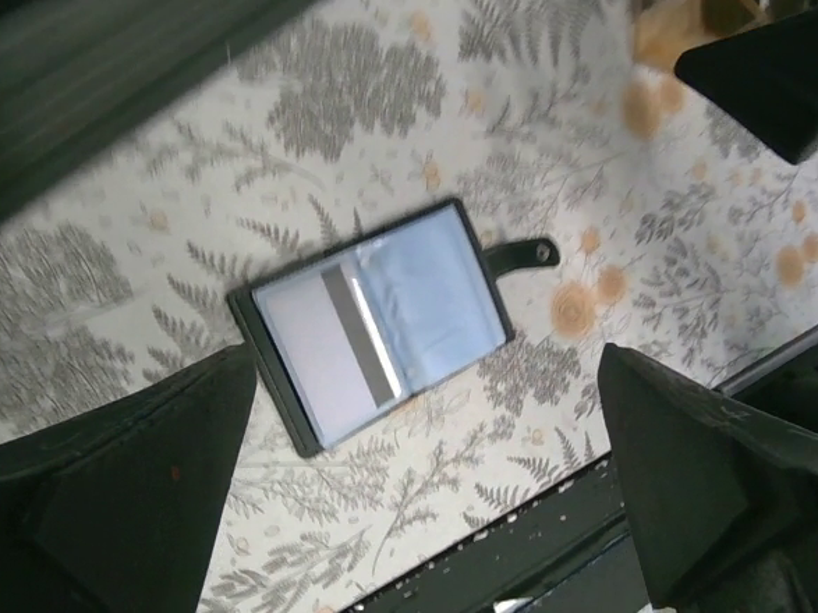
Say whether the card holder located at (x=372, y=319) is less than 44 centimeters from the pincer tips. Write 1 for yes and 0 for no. 1
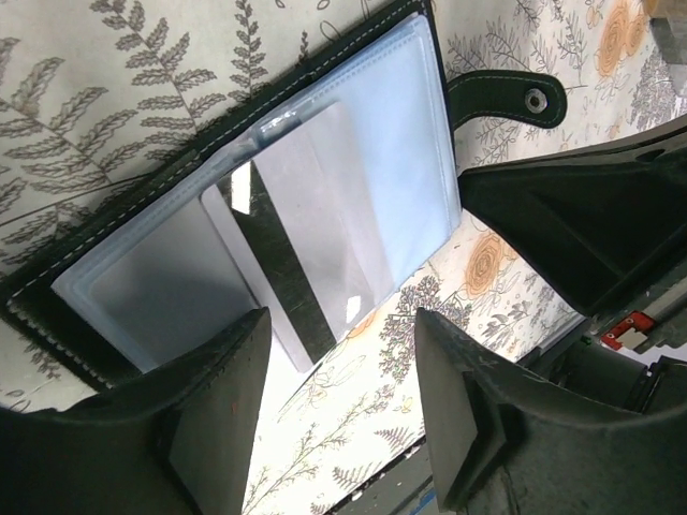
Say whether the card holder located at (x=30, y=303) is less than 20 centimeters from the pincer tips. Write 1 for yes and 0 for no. 1
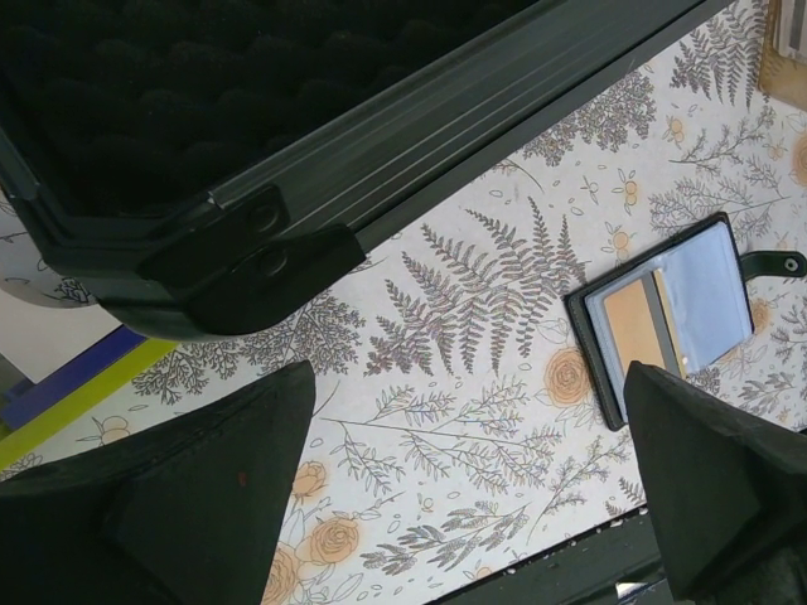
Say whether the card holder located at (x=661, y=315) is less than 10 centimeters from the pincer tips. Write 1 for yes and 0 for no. 0
